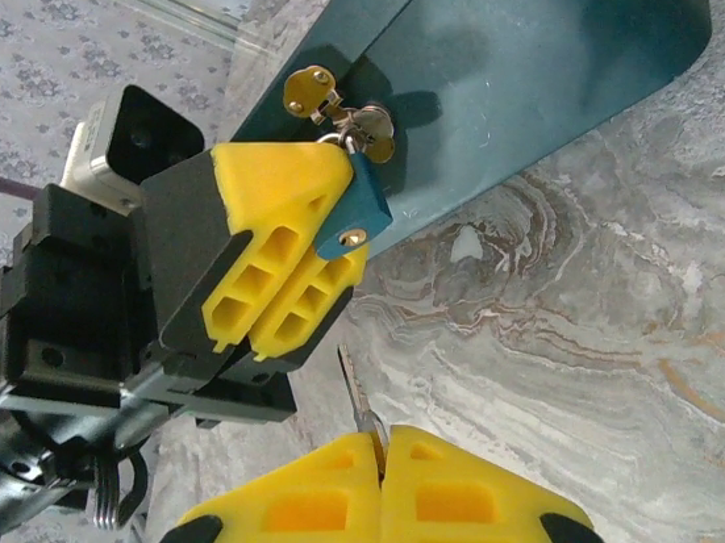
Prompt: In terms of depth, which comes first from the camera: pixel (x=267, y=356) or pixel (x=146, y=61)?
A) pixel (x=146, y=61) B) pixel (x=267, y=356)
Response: B) pixel (x=267, y=356)

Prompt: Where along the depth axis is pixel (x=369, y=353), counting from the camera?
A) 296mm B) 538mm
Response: A) 296mm

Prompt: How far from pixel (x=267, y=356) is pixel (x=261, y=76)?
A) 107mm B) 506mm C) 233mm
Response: B) 506mm

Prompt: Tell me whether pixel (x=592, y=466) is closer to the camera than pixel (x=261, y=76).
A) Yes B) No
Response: A) Yes

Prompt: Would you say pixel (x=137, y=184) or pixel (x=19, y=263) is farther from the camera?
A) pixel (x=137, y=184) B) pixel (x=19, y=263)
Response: A) pixel (x=137, y=184)

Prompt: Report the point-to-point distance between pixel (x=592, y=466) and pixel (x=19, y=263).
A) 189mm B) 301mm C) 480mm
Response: A) 189mm

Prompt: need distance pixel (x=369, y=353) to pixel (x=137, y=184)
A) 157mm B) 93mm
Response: A) 157mm

